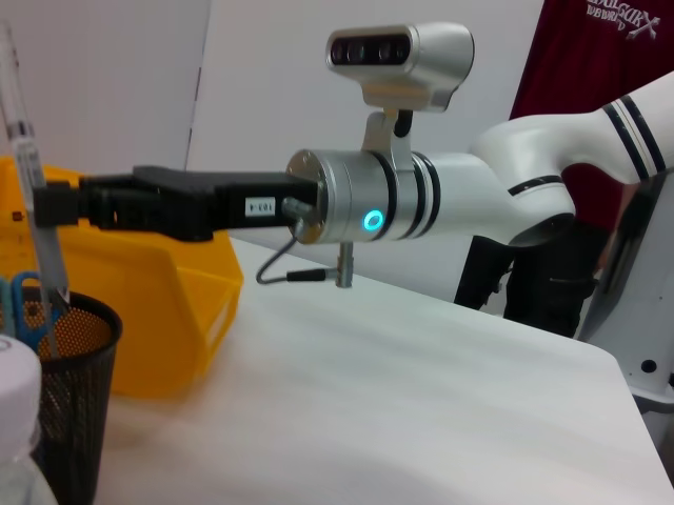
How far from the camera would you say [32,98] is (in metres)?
0.88

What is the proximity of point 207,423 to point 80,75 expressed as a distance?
60.0 cm

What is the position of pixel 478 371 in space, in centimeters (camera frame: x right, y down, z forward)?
(14.7, 11.6, 64.0)

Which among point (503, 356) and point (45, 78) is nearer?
point (503, 356)

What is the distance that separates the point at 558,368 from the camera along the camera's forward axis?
2.282ft

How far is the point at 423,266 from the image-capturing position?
0.87 meters

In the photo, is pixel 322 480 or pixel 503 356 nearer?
pixel 322 480

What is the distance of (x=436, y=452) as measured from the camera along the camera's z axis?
483 millimetres

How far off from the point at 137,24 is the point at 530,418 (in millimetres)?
661

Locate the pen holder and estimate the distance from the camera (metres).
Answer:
(62, 411), 0.307 metres

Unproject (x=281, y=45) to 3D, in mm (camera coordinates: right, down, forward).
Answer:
(-63, -271, 830)

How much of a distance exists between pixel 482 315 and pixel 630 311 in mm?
1402

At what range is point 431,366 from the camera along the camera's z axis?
0.63m

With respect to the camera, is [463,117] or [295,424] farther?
[463,117]

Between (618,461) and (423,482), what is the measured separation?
7.72 inches

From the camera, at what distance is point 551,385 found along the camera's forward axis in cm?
64.9

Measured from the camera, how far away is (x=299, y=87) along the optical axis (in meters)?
0.84

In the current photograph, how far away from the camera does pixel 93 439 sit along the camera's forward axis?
33.6 centimetres
